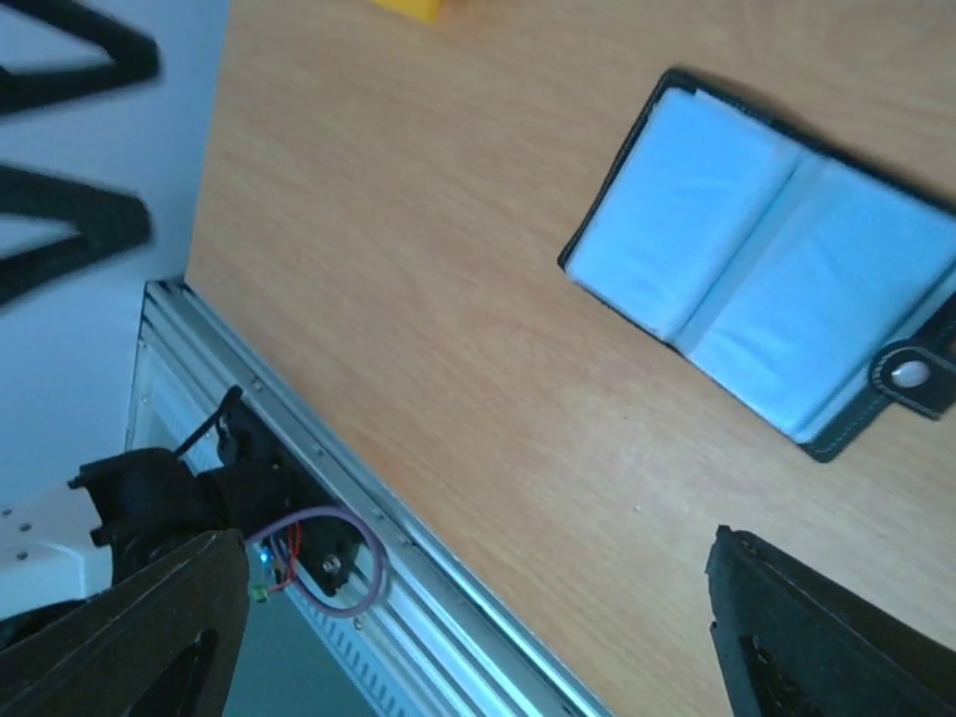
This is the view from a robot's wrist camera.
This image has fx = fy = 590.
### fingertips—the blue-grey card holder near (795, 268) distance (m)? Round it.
It's 0.20 m.

